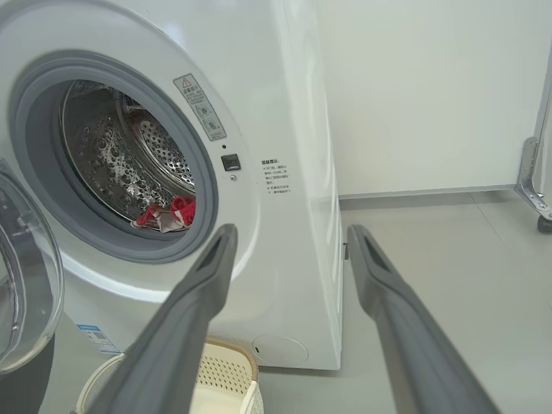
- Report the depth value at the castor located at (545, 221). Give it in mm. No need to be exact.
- It's 736 mm away.
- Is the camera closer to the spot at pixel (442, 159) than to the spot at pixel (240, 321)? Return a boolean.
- false
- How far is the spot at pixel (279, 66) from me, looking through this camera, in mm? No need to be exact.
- 271 mm or so.
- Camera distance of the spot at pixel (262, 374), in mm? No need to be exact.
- Somewhere near 573 mm.
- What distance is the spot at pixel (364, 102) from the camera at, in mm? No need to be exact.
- Looks like 815 mm.
